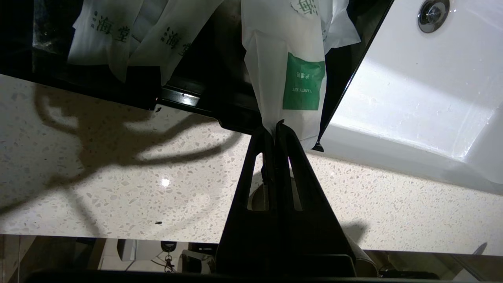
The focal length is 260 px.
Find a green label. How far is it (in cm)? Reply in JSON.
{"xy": [304, 72], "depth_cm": 14.1}
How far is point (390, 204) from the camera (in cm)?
34.3
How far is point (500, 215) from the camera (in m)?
0.441
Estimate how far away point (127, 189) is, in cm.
23.0
